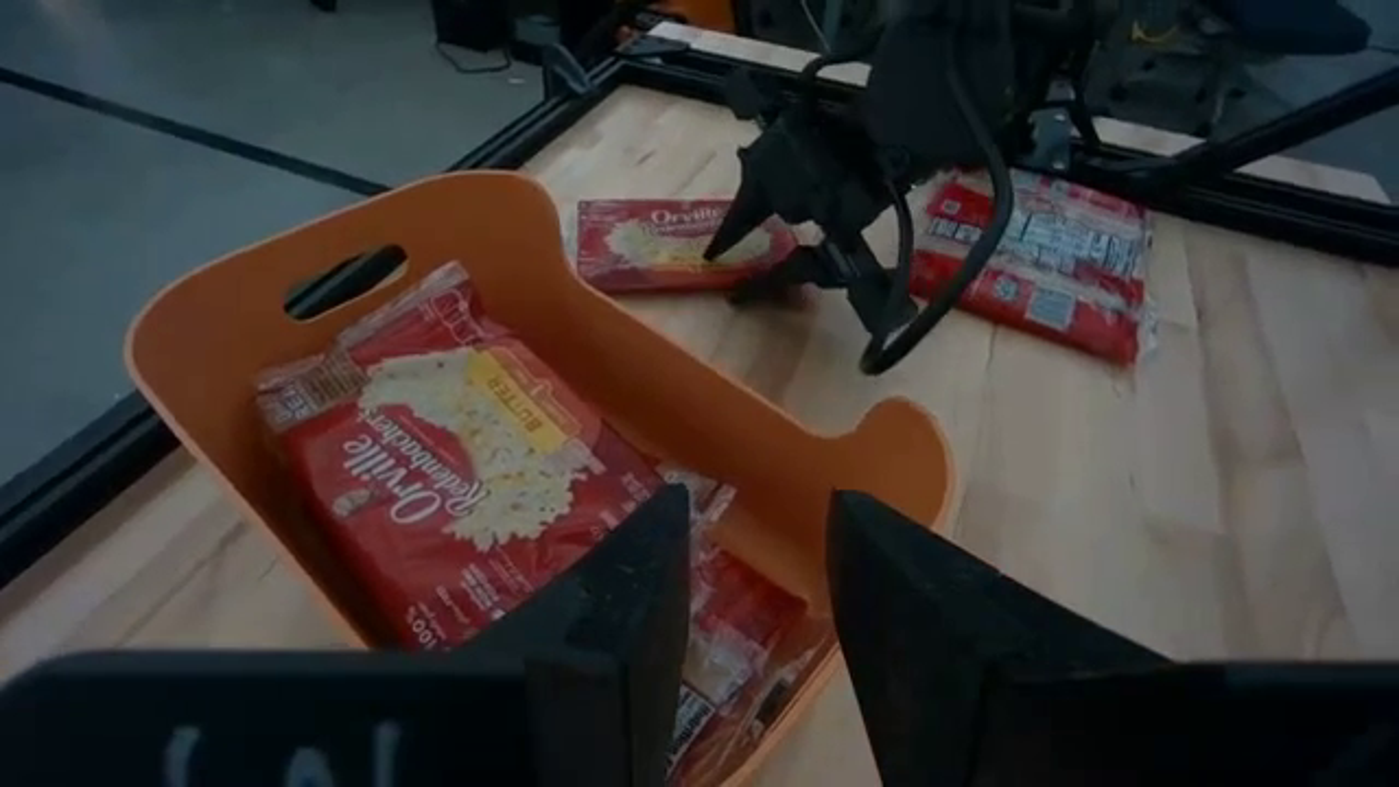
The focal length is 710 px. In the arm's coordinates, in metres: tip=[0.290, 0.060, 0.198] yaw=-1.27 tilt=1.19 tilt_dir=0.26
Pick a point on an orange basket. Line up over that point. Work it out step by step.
Orange basket: pixel (215, 331)
Spot straight below the gripper: below the image
Error right in the image ≈ -0.197 m
Error up in the image ≈ 0.157 m
Image right, in the arm's axes = (cos(yaw), sin(yaw)) = (cos(-1.27), sin(-1.27)) = (0.296, -0.955)
Image up, in the arm's axes = (-sin(yaw), cos(yaw)) = (0.955, 0.296)
Move = error right * image right + error up * image up = -0.197 * (0.296, -0.955) + 0.157 * (0.955, 0.296) = (0.092, 0.235) m
Target = tip + move = (0.290, 0.060) + (0.092, 0.235) = (0.382, 0.295) m
Length of the move = sqrt(0.092^2 + 0.235^2) = 0.252 m
Lined up already (within 0.02 m)? 0.252 >= 0.02, so no
